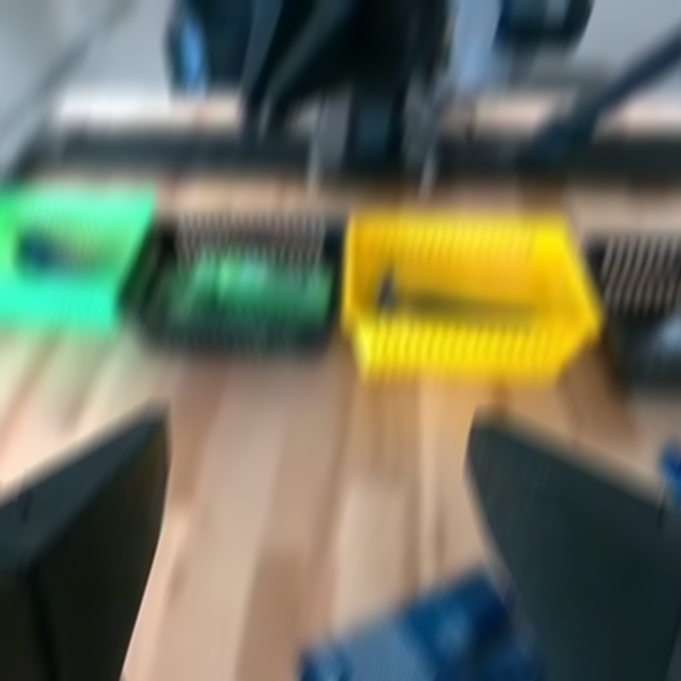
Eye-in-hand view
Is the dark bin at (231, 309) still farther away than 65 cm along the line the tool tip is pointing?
No

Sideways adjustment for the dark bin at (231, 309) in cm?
3.5 cm left, more or less.

